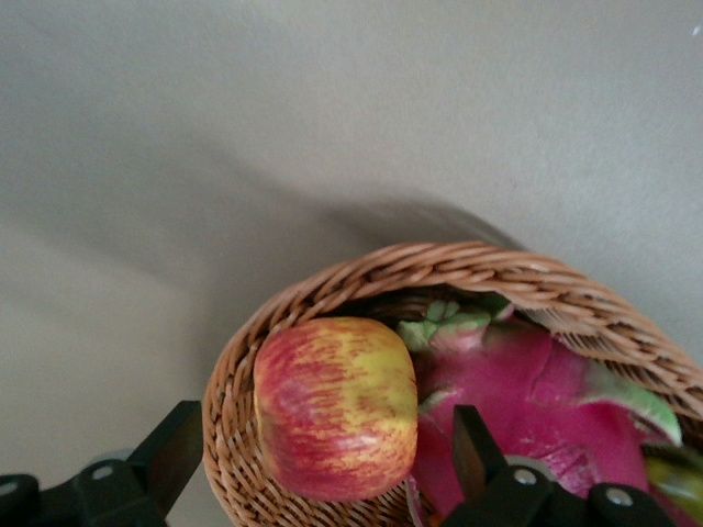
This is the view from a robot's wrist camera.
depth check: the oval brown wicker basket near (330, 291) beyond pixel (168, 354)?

Nope

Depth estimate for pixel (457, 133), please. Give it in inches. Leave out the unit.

8.6

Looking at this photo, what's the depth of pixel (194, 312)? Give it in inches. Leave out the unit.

10.4

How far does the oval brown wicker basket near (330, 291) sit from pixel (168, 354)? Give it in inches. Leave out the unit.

6.0

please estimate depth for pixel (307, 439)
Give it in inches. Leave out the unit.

5.6

